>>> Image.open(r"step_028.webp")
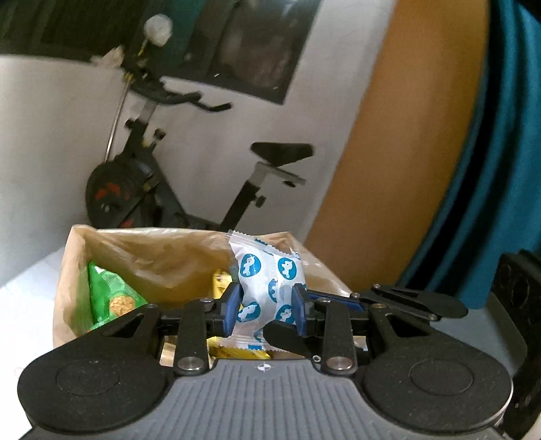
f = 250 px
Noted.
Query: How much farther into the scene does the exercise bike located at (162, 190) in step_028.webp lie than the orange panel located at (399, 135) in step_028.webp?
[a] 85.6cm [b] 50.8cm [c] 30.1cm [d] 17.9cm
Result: [b]
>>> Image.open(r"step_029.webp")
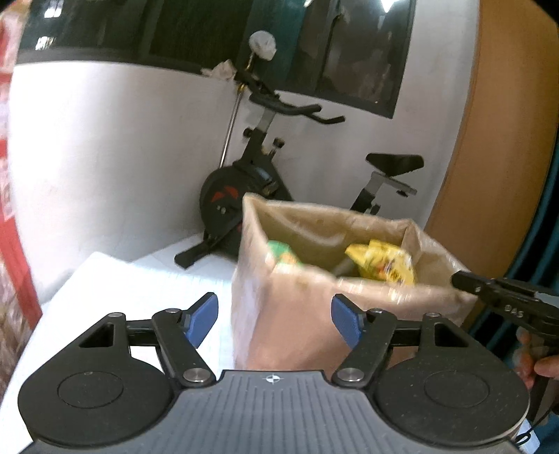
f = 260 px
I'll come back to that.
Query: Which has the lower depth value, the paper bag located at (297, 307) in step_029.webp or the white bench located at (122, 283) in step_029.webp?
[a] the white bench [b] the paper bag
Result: [b]
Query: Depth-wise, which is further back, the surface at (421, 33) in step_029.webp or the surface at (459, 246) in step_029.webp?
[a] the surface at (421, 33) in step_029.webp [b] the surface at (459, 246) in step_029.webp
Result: [a]
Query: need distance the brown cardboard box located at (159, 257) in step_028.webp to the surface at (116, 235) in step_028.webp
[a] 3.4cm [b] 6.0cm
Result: [b]
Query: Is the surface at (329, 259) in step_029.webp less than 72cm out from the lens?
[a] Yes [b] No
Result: [a]
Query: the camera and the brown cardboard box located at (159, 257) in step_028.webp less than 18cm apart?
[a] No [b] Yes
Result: [a]
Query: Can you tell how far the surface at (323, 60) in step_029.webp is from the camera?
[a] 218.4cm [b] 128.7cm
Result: [b]
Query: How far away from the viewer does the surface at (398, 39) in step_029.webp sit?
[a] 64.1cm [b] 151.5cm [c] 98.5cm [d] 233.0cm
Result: [c]
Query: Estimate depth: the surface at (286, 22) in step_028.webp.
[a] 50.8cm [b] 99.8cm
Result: [b]
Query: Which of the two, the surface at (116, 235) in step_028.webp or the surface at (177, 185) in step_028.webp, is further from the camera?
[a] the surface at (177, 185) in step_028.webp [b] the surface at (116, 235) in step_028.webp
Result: [a]
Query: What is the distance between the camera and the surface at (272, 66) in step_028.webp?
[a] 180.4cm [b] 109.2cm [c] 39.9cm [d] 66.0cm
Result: [b]
